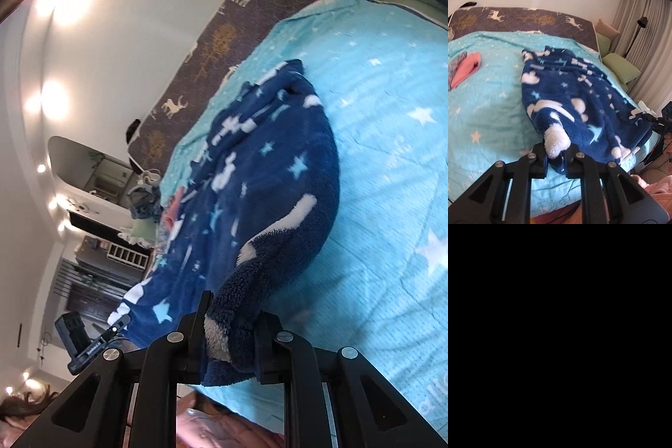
Which is nearer in depth, the point at 169,370 or the point at 202,157? The point at 169,370.
Can you tell me which is farther away, the point at 196,355 or the point at 96,133? The point at 96,133.
Work out how far the point at 89,161 is from the camera's viewpoint. In centimetres, please. A rough figure will do. About 334 centimetres.
